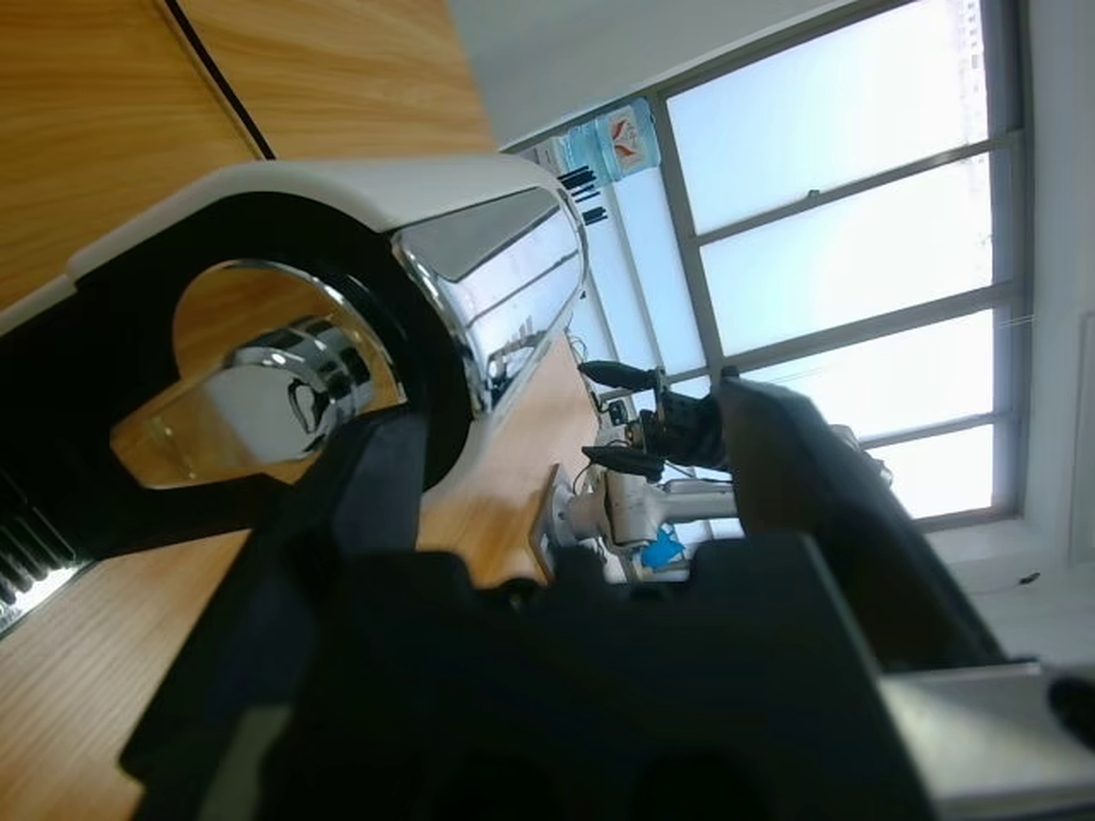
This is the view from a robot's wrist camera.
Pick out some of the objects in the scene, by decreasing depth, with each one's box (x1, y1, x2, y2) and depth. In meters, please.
- clear plastic water bottle: [563, 97, 660, 188], 2.015 m
- white black coffee machine: [0, 156, 585, 629], 0.126 m

